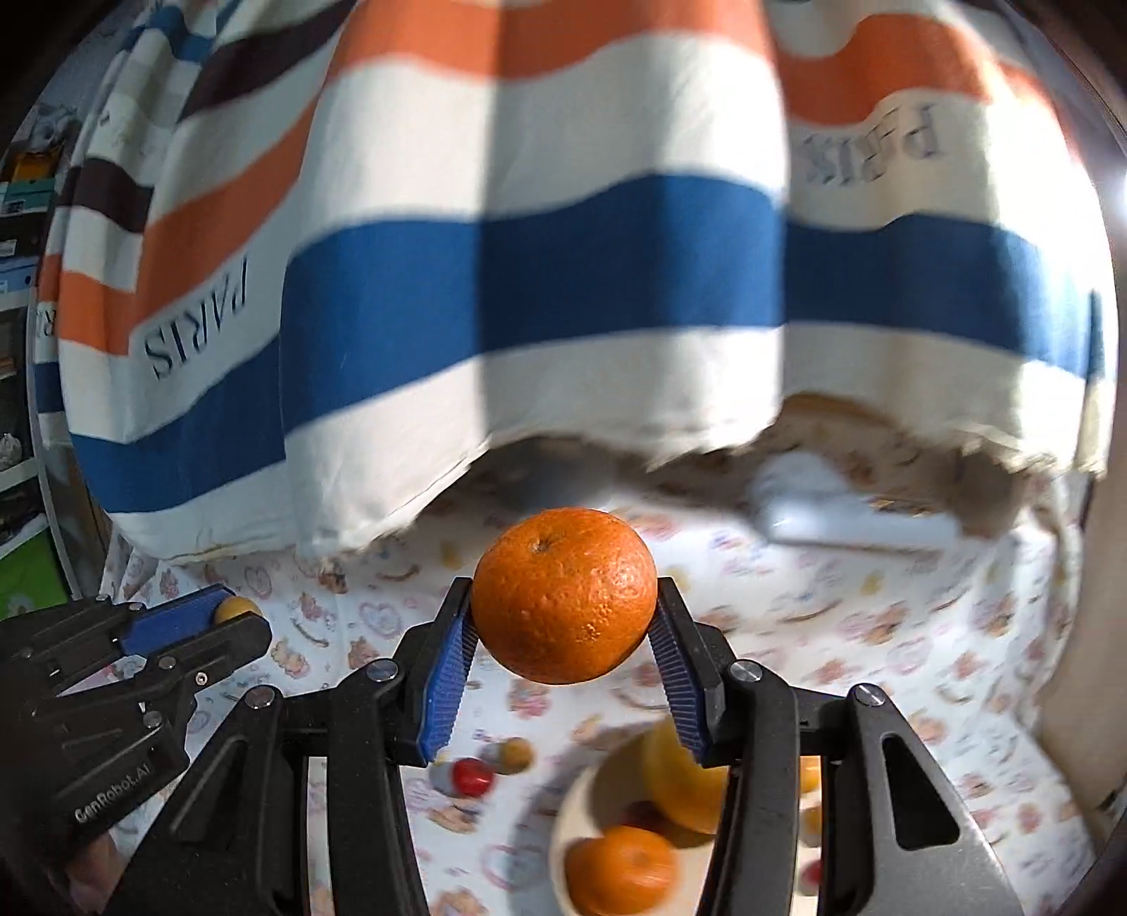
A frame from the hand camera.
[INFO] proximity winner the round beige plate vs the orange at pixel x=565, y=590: The orange
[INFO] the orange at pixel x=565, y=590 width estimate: 4.5 centimetres
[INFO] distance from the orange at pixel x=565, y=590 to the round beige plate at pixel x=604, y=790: 18.0 centimetres
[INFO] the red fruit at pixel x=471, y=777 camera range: 19.5 centimetres
